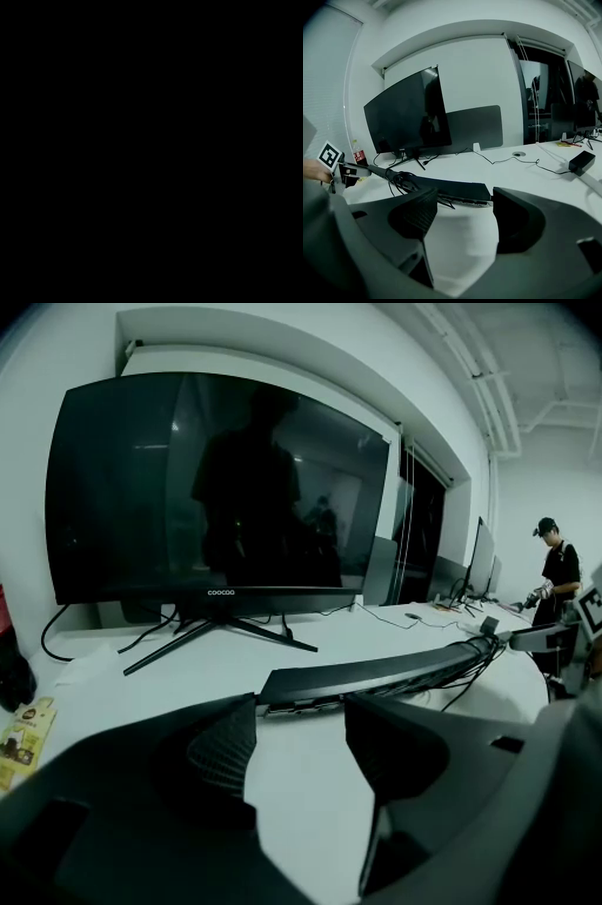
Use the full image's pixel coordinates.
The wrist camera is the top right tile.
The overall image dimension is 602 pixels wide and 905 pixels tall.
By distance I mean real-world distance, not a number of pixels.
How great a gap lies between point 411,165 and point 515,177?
547 mm

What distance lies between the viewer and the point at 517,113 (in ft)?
1.862

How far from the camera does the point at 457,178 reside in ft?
1.049

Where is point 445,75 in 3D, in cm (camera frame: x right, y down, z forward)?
(-7.6, -60.2, 60.0)

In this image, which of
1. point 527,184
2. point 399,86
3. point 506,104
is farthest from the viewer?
point 506,104

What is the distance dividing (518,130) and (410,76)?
81.9 cm

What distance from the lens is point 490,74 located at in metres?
0.519

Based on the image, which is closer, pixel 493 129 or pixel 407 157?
pixel 493 129

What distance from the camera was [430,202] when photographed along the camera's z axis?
0.257 ft

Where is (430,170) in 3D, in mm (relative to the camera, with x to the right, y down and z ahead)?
(-105, 101, 417)

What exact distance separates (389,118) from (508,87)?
2.810 feet

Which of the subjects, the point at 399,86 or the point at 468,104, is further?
the point at 468,104

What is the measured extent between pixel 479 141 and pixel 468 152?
0.097 meters

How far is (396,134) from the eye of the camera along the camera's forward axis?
0.478m

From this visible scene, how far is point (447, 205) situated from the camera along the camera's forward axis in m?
0.209

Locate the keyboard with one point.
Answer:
[450,190]

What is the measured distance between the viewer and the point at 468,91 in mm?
605

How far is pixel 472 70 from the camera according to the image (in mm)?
544
